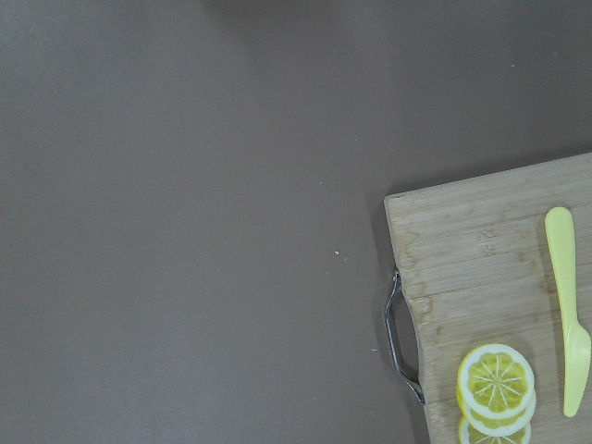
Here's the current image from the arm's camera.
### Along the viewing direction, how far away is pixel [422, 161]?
0.350 m

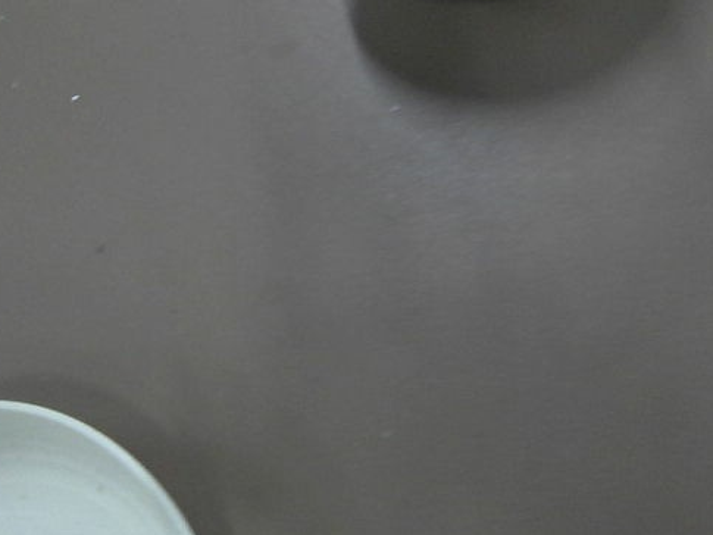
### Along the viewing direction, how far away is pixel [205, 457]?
0.244 m

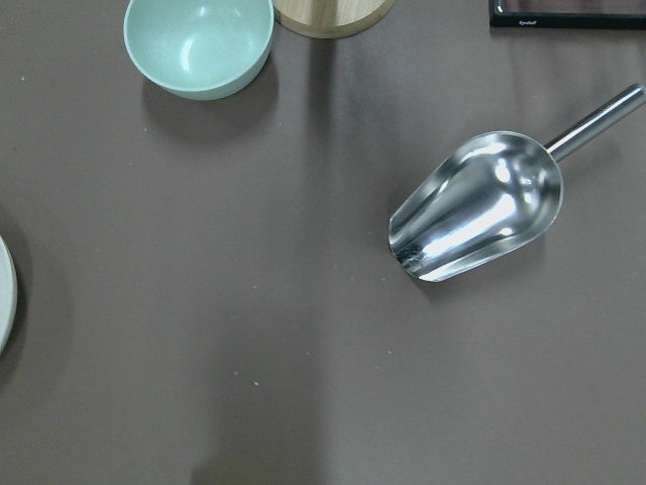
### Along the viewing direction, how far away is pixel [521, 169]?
0.386 m

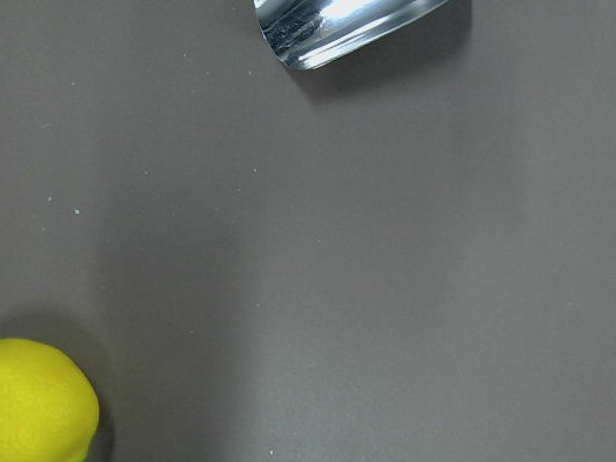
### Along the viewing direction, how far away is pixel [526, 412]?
0.336 m

